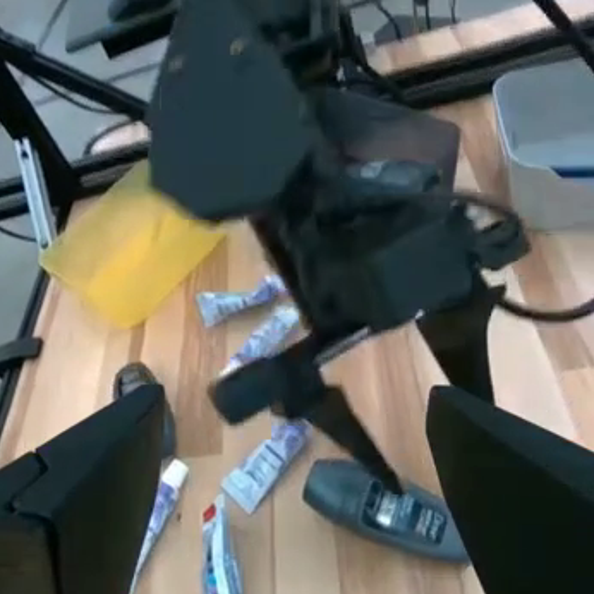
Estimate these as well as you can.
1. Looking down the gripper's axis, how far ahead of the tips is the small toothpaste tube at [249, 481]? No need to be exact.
Along the gripper's pointing direction, the small toothpaste tube at [249, 481] lies ahead of the fingertips by 26 centimeters.
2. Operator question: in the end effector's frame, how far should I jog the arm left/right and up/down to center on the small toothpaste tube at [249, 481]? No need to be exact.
The sideways and vertical offset from the gripper's axis to the small toothpaste tube at [249, 481] is 1 centimeter to the left and 22 centimeters down.
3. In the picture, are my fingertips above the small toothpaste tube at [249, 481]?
Yes.
